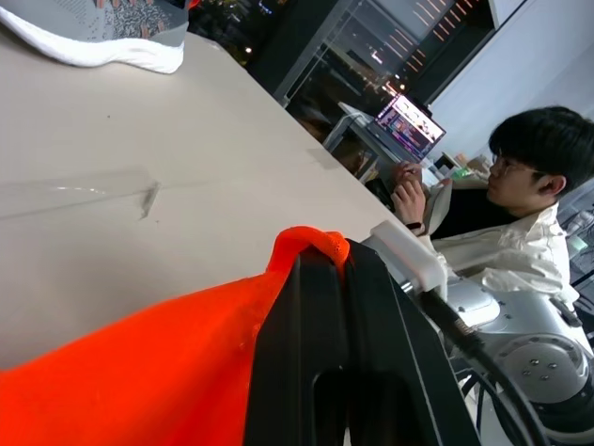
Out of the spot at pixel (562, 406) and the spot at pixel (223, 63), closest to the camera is the spot at pixel (562, 406).
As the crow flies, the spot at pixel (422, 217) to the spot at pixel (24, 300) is 89.8 cm.
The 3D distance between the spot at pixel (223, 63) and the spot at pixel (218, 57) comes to 2.5 cm.
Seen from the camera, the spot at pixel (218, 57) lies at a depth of 76.2 cm.
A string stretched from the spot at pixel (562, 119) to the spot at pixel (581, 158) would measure 9.8 cm.
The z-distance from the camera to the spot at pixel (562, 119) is 82.7 cm.
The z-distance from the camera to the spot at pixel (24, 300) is 19.6 cm.
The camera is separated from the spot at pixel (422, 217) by 95.9 cm.
